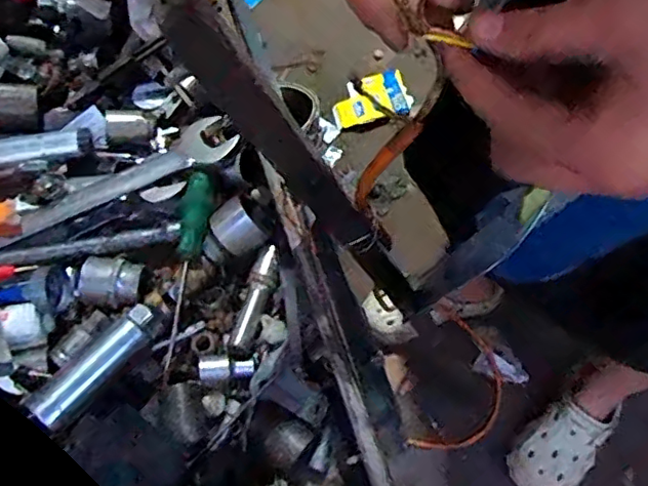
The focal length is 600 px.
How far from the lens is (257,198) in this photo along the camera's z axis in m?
0.446

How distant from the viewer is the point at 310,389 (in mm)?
391

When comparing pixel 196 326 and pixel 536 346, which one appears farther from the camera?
pixel 536 346

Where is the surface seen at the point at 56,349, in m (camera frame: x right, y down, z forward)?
(-0.180, 0.071, 0.402)

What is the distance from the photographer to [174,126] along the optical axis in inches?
19.49

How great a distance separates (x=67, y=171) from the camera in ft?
1.467

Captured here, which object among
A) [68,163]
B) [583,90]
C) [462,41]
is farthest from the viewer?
[68,163]

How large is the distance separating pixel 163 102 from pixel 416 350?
2.450ft

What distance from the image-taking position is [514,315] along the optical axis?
1092mm

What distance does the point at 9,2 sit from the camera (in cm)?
52.4

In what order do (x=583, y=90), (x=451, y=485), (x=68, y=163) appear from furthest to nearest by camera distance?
1. (x=451, y=485)
2. (x=68, y=163)
3. (x=583, y=90)

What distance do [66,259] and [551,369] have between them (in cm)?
89.2

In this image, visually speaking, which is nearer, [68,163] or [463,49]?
[463,49]

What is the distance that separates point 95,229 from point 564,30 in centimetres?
35.7

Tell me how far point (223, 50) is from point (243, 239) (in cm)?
18.2

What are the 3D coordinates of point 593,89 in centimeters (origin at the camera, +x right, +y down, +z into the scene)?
(9.1, -5.2, 20.1)

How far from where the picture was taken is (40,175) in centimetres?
44.1

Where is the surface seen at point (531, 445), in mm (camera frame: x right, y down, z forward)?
(336, 328, 966)

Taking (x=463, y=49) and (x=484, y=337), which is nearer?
(x=463, y=49)

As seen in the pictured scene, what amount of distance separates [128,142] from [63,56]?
115 millimetres

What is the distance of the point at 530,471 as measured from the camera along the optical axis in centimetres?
95.4

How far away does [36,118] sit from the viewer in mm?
480

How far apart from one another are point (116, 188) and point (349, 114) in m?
0.918
